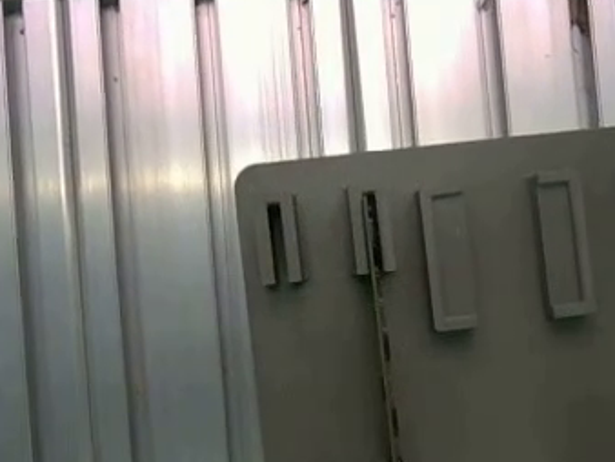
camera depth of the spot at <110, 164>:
31 cm
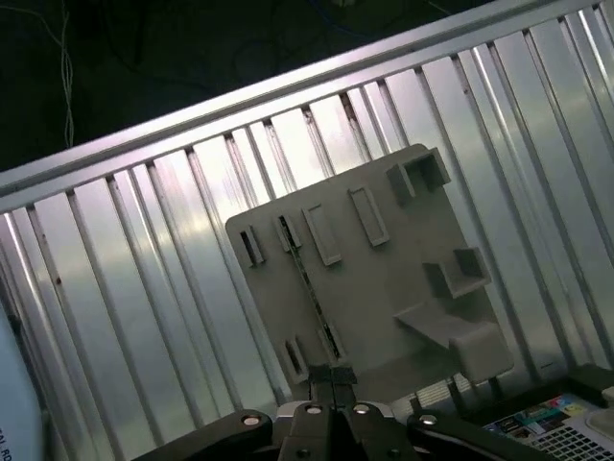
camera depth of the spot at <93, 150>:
36 cm
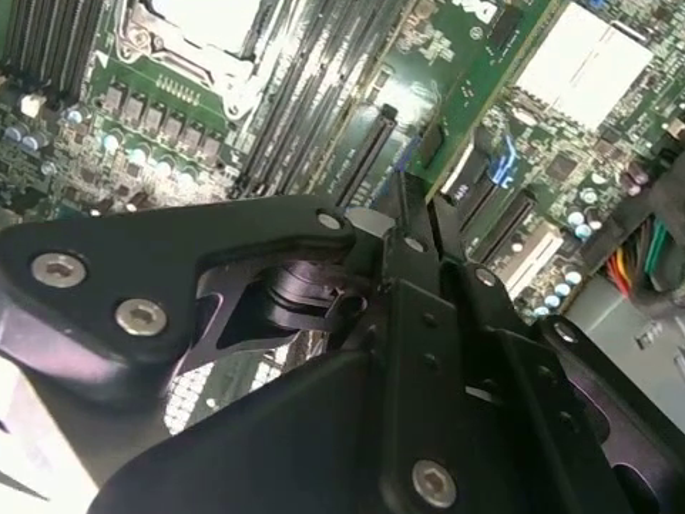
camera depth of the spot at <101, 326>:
7 cm
